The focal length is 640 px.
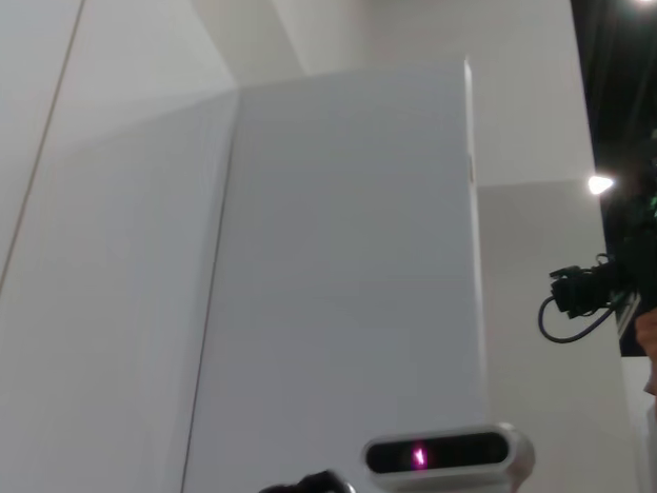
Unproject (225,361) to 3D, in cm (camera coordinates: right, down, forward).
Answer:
(-13.7, 15.4, 85.3)

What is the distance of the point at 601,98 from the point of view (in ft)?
11.415

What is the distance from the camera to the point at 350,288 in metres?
0.856

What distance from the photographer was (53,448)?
0.591 meters

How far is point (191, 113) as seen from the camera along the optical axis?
88.7 cm

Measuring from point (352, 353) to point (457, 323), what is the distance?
0.137 metres

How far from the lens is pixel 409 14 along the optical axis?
213.5cm

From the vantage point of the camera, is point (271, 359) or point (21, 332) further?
point (271, 359)

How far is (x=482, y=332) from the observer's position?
31.53 inches

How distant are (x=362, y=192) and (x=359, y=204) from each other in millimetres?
21

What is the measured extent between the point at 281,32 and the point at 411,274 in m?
0.780

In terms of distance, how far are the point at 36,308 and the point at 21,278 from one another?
31mm

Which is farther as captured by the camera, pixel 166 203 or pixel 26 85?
pixel 166 203

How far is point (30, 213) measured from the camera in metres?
0.582

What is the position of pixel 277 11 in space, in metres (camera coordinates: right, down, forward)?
(-0.109, -0.500, 1.371)

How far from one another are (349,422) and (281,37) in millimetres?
927

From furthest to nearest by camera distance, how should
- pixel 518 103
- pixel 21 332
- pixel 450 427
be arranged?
pixel 518 103 > pixel 450 427 > pixel 21 332

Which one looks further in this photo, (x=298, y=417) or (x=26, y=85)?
(x=298, y=417)

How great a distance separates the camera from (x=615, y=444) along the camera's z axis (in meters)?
1.475

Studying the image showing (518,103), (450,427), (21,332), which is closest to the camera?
(21,332)

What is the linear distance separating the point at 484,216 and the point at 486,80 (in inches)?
18.25

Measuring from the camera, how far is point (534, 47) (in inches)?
77.90

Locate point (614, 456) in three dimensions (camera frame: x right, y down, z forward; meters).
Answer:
(0.641, 0.473, 1.463)
